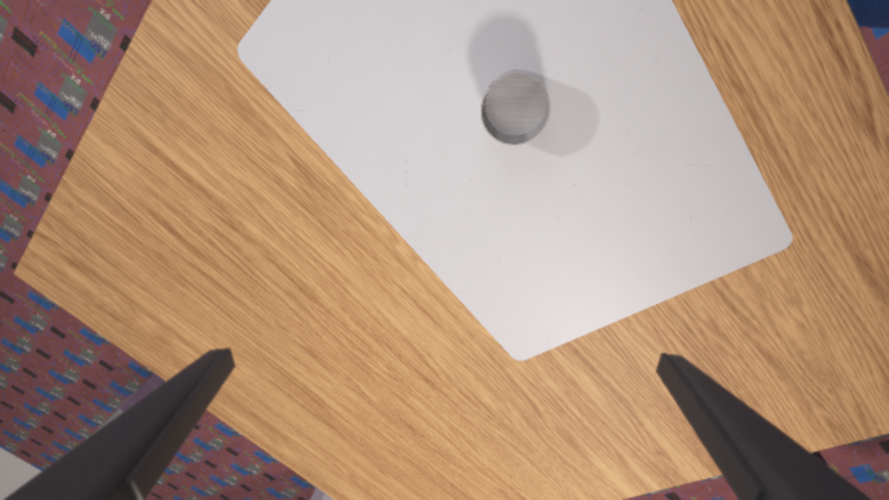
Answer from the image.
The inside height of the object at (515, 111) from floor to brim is 2.8 centimetres.
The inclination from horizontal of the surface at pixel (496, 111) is 0°.
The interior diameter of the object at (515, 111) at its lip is 5.9 centimetres.
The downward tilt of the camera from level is 58°.
